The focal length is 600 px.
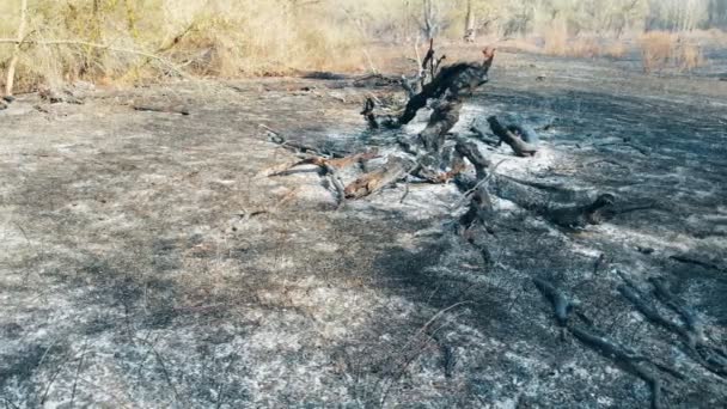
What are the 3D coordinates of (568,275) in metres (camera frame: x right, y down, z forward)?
(1.41, 0.49, 4.10)

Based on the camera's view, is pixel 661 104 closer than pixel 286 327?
No

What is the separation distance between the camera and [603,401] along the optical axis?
2.84m

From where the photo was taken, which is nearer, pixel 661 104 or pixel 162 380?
pixel 162 380

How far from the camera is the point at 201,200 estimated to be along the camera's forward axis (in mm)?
5426

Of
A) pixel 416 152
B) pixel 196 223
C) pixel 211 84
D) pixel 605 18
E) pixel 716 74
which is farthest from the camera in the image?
pixel 605 18

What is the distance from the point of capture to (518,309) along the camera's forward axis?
3658 millimetres

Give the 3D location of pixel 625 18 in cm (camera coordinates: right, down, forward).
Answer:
(1582, -1120, 3594)

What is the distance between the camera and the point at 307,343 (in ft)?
10.6

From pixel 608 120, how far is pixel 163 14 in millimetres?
9187

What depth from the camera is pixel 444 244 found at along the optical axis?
4.57 meters

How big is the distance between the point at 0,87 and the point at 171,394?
33.9 ft

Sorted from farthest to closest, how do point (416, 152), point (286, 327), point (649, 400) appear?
point (416, 152) → point (286, 327) → point (649, 400)

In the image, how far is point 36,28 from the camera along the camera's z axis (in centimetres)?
984

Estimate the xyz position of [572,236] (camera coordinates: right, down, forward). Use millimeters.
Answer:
(1661, 252, 4746)

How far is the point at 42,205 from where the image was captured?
518 centimetres

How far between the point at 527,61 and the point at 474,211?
644 inches

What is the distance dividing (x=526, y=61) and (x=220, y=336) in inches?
730

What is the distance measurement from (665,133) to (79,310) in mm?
8200

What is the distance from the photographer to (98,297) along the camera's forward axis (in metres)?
3.63

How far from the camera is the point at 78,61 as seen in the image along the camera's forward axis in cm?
1194

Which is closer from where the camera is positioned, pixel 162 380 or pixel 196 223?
pixel 162 380

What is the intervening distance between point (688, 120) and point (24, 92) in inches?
458
